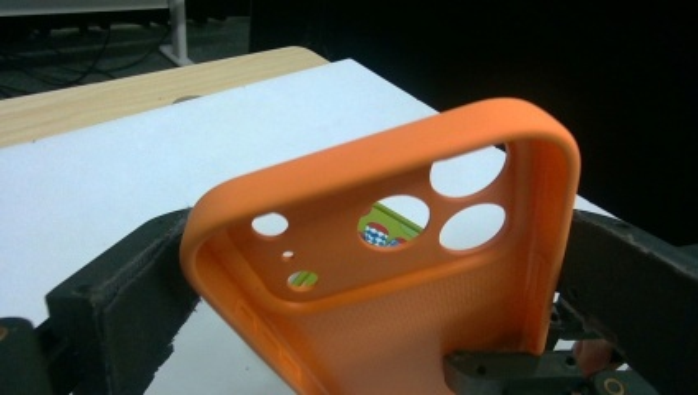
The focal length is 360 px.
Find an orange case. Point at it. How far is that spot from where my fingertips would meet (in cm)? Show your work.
Where the fingertips would meet: at (379, 221), depth: about 11.4 cm
Orange case: at (415, 300), depth: about 9.8 cm
Ahead = object depth - fingertip depth = 9.8 - 11.4 = -1.6 cm
Right of the fingertips: about 0.9 cm
Down from the fingertips: about 2.1 cm
Distance = sqrt(ahead^2 + right^2 + down^2) = sqrt((-1.6)^2 + 0.9^2 + 2.1^2) = 2.8 cm
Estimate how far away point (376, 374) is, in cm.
12.2
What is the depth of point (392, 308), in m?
0.100
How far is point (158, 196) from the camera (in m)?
0.266
